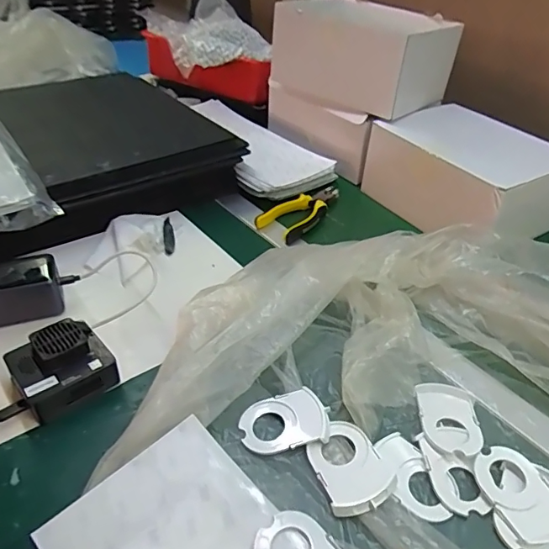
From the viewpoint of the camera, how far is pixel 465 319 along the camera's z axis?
0.52 meters

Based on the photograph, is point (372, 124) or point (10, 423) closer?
point (10, 423)

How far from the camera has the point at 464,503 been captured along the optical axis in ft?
1.26

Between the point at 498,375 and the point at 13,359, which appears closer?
the point at 13,359

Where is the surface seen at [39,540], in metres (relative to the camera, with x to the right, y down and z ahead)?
(-0.165, 0.186, 0.342)

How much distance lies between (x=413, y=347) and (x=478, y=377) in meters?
0.08

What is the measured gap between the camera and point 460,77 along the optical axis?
1.77 metres

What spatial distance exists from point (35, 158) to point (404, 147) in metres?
0.52

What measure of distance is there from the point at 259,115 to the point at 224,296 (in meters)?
0.58

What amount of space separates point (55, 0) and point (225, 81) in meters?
0.67

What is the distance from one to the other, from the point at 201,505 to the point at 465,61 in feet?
5.98

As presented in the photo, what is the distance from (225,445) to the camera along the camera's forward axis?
0.42 meters

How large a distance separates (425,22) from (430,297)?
485 mm

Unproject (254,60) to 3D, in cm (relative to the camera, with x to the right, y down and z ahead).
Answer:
(-3.8, -41.7, 94.1)

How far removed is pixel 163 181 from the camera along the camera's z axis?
65.9 cm

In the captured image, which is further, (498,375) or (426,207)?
(426,207)

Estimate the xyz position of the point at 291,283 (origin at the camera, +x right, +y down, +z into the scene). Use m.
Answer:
(0.018, 0.010, 0.499)

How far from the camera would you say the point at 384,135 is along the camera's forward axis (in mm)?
733

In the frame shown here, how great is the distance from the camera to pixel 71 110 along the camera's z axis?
2.542ft

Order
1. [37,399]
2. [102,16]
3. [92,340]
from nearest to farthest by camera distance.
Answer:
[37,399]
[92,340]
[102,16]

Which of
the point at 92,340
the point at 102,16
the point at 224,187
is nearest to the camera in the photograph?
the point at 92,340

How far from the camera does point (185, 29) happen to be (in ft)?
3.19

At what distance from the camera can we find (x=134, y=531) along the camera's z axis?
0.36m
